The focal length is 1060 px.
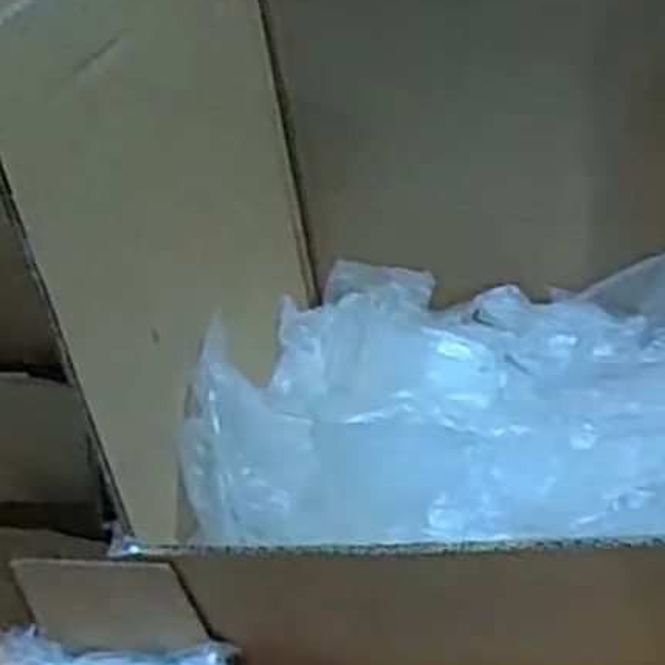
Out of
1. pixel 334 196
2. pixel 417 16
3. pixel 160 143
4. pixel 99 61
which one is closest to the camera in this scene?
pixel 99 61

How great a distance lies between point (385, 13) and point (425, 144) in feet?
0.284

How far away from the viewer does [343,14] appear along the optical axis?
610 millimetres

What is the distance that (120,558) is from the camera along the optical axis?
452 mm

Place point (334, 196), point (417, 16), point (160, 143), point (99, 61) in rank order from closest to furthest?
1. point (99, 61)
2. point (160, 143)
3. point (417, 16)
4. point (334, 196)

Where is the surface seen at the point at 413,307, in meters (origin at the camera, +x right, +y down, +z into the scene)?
(0.050, -0.015, 0.652)

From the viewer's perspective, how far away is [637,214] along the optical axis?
0.656 metres

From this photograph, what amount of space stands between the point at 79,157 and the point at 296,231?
0.271m

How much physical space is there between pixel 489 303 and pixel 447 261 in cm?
5.9

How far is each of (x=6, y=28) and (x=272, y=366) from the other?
11.72 inches

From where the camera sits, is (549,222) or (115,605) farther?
(549,222)

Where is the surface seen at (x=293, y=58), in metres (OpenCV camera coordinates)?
(-0.023, -0.161, 0.624)

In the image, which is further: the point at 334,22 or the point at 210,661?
the point at 334,22

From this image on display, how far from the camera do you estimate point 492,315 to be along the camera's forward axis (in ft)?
2.098

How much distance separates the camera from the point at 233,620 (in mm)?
461

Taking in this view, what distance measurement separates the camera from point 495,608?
0.440 meters

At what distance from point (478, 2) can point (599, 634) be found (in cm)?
35.5

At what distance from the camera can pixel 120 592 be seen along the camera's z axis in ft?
1.511

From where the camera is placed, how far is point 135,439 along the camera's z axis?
460 mm

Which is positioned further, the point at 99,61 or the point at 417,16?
the point at 417,16

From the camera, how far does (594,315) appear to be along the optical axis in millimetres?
663

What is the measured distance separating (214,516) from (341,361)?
122mm

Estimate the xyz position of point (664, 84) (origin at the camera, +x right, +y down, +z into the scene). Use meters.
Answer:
(0.195, -0.146, 0.610)
